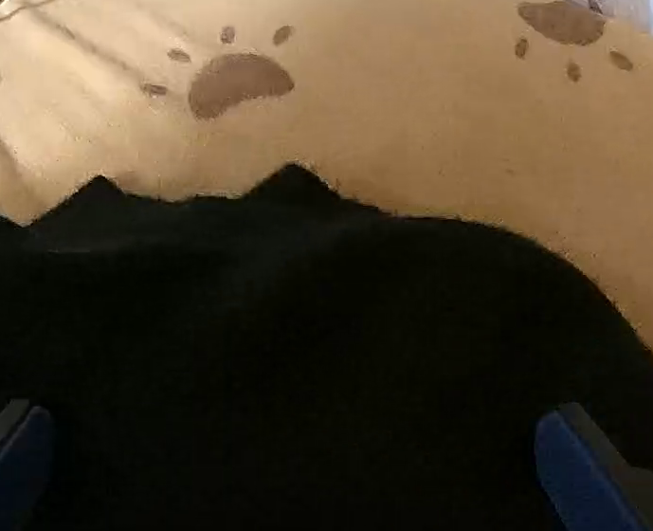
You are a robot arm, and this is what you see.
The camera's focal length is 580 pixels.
The spot at pixel (138, 29) and the spot at pixel (217, 195): distance? [cm] Round it. Format: JSON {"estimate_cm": 13}
the depth at the spot at pixel (42, 41)? [cm] Round it. Format: JSON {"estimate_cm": 26}
which is deeper the spot at pixel (171, 64) or the spot at pixel (295, 311)
Format: JSON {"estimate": "spot at pixel (171, 64)"}
Estimate the camera's range to the spot at pixel (138, 29). [cm] Round it. Format: JSON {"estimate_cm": 26}
What distance separates the spot at pixel (217, 195) from the camera? [cm] Round it. Format: JSON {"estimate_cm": 18}
Please tell me the depth of the spot at pixel (263, 414) as seen from the camera. [cm] Round it. Format: JSON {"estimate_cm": 11}
Please compute the straight-line distance between the spot at pixel (295, 311) and the spot at pixel (171, 64). [cm] Round it. Format: JSON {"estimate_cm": 16}
